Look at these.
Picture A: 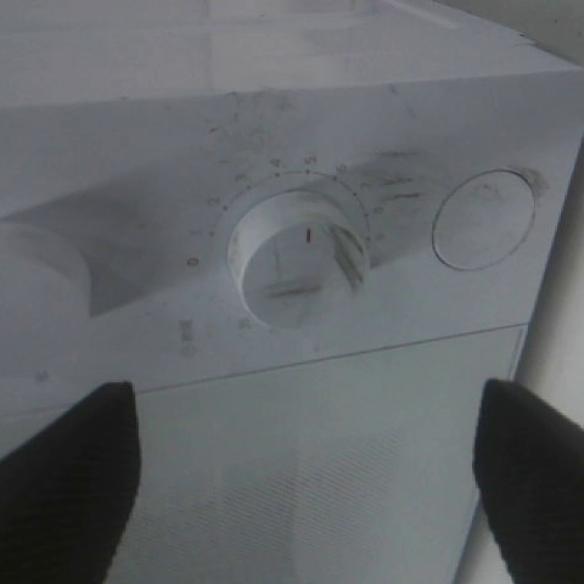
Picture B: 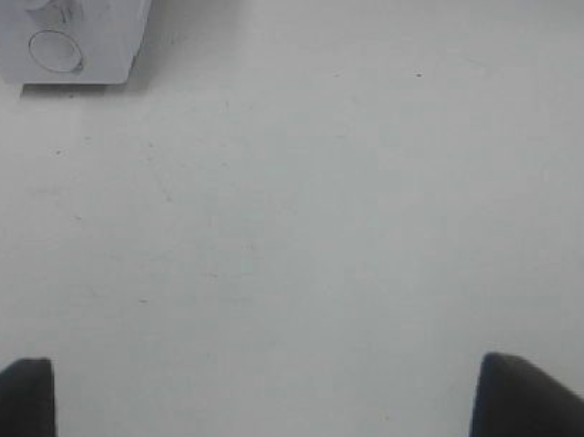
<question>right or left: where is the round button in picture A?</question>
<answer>Right.</answer>
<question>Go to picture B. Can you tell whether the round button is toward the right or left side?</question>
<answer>Left.</answer>
